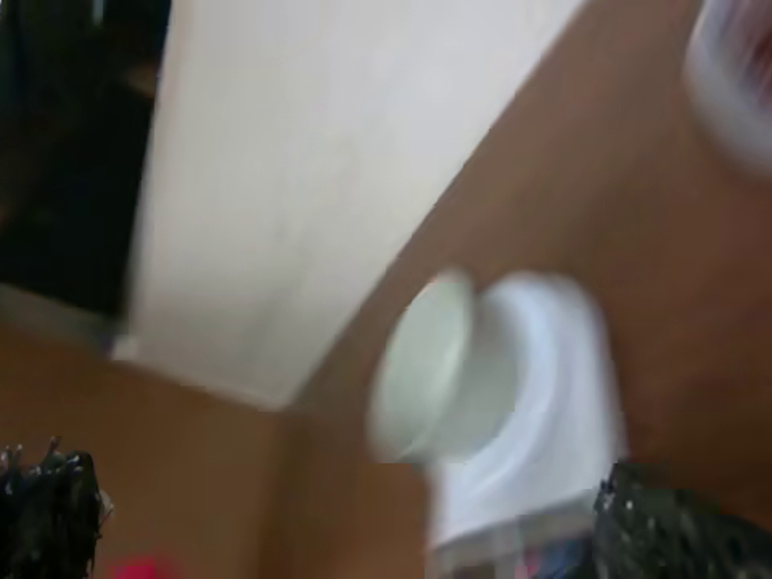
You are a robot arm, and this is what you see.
lateral correction for the scale @ [537, 402] ... right by 9.8 centimetres
